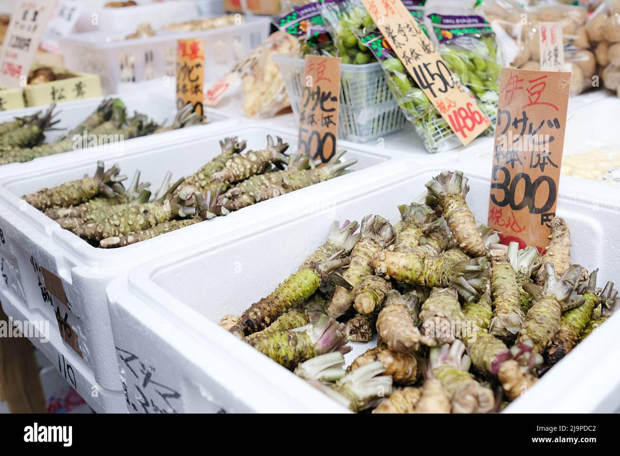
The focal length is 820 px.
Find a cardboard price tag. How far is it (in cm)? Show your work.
Position in the image: (528, 154)
Opposite edges: (520, 245), (535, 70)
Apparent size = √((535 − 520)² + (245 − 70)²) = 176 px
Real size ≈ 17.6 cm
Depth = focal length × real size ÷ apparent size = 820 × 17.6 ÷ 176 = 82.0 cm
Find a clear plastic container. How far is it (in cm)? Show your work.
Position in the image: (355, 98)
Opposite edges: (273, 57), (404, 122)
Apparent size = √((404 − 273)² + (122 − 57)²) = 146 px
Real size ≈ 18.4 cm
Depth = focal length × real size ÷ apparent size = 820 × 18.4 ÷ 146 = 103.3 cm
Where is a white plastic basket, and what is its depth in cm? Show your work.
Position in the image: (158, 54)
Opposite edges: (67, 63), (266, 37)
Apparent size = √((266 − 67)² + (63 − 37)²) = 201 px
Real size ≈ 35.8 cm
Depth = focal length × real size ÷ apparent size = 820 × 35.8 ÷ 201 = 146.0 cm
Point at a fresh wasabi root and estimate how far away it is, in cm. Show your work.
Position in the image: (285, 297)
Opposite edges: (233, 333), (347, 259)
Apparent size = √((347 − 233)² + (333 − 259)²) = 136 px
Real size ≈ 12.4 cm
Depth = focal length × real size ÷ apparent size = 820 × 12.4 ÷ 136 = 74.8 cm
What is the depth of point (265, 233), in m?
0.79
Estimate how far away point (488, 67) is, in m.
1.05
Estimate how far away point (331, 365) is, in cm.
66.3
